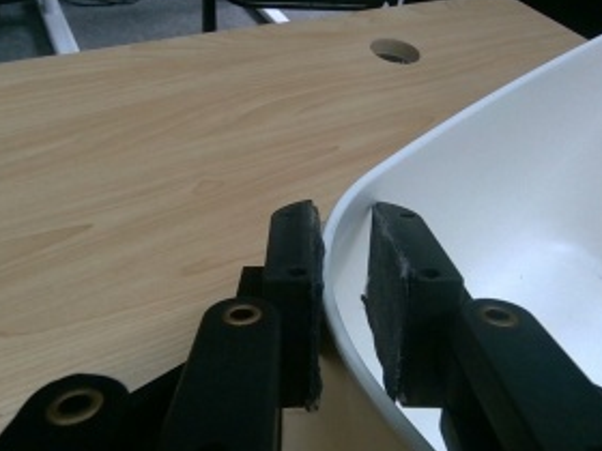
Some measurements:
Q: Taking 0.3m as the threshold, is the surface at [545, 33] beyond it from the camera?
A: yes
